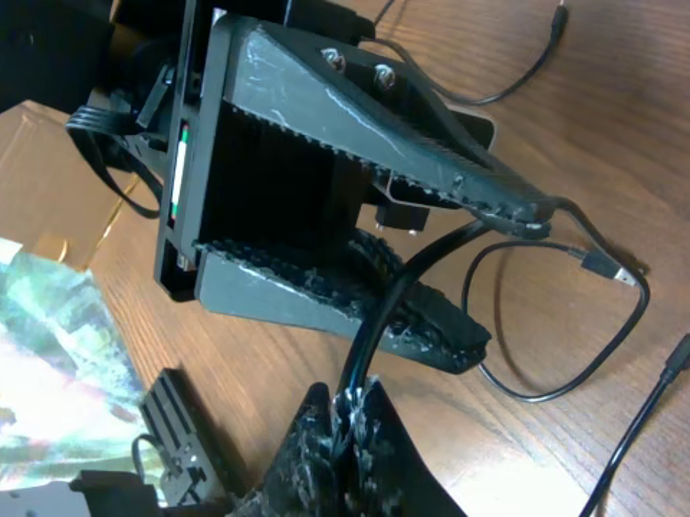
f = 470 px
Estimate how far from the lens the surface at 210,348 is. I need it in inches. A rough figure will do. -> That's 21 in.
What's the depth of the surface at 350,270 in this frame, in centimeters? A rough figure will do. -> 15 cm, roughly.
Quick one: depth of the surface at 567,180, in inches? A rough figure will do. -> 14 in.
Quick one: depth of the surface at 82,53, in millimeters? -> That's 153 mm.
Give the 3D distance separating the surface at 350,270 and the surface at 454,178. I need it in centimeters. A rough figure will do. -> Roughly 6 cm.
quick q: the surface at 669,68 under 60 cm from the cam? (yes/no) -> yes
